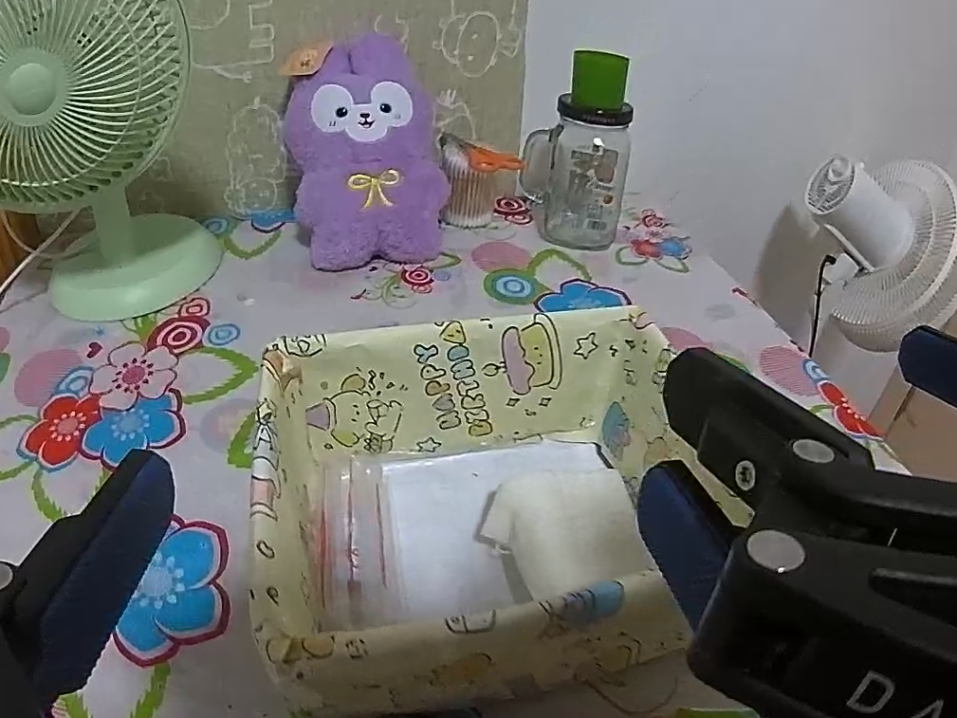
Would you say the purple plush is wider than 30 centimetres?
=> no
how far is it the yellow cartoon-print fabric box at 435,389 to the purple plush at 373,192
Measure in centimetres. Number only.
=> 24.7
